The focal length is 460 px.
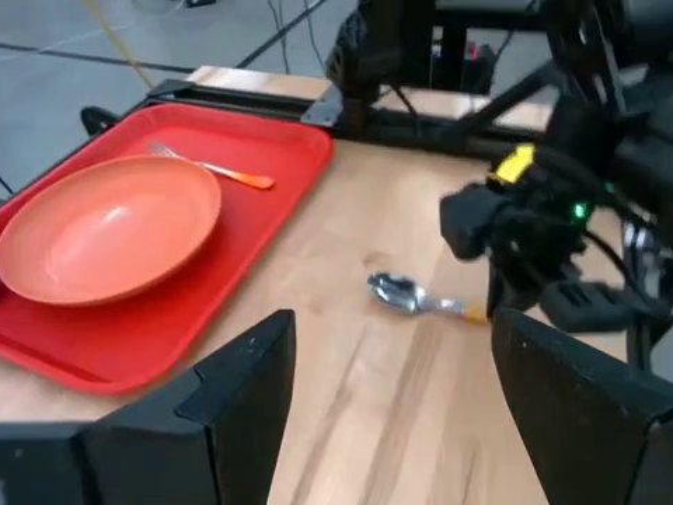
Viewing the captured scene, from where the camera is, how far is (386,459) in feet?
1.15

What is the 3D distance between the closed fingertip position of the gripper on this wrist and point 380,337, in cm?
32.9

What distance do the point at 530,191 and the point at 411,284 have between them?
0.18m

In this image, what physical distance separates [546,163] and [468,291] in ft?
0.62

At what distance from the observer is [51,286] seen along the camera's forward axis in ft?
1.61

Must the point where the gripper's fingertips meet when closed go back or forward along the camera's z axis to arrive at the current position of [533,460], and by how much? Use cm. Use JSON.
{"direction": "back", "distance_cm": 2.3}

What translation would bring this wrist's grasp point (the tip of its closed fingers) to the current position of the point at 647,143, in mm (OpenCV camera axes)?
(164, -82, 143)

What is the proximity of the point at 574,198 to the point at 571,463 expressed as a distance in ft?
0.88

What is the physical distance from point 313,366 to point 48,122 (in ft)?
9.89

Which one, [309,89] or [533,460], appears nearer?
[533,460]

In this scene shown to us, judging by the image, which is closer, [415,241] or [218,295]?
[218,295]

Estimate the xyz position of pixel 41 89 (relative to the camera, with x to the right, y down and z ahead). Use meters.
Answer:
(-1.980, -1.097, 3.088)

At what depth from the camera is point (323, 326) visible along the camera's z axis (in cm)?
44.6

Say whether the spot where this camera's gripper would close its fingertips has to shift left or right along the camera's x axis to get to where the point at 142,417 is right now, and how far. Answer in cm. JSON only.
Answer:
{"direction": "left", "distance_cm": 3.9}

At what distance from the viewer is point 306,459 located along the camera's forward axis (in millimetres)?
356

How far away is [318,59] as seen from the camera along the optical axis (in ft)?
10.06

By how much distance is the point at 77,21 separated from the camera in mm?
4036

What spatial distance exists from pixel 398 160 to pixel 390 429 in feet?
1.27

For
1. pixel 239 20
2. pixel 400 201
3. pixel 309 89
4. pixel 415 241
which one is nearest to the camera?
pixel 415 241

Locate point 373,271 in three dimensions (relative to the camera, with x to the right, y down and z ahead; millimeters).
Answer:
(41, 21, 492)

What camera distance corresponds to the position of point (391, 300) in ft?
1.49

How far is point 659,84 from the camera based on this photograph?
0.26 metres

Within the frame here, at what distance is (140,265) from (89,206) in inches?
5.59

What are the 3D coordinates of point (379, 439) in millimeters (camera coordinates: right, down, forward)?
(35, 150, 362)

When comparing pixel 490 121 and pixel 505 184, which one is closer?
pixel 505 184

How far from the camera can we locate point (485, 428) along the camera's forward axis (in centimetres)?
36.1

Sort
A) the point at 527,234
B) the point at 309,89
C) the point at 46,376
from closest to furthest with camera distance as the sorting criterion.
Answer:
the point at 527,234, the point at 46,376, the point at 309,89
